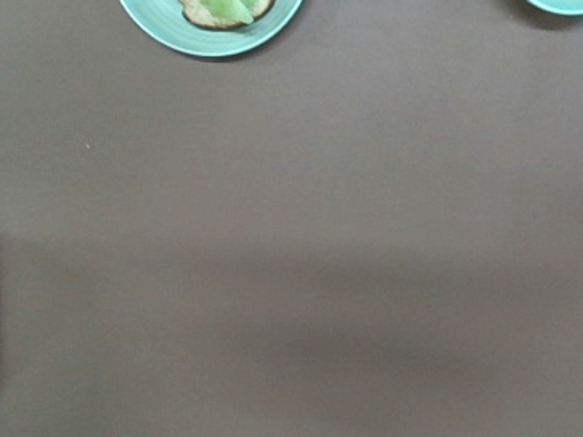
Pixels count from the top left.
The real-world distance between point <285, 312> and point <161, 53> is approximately 29 cm.
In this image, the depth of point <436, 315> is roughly 64 cm.
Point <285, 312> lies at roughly 67 cm from the camera.
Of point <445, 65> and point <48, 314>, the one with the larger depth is point <48, 314>.
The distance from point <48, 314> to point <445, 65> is 50 cm.
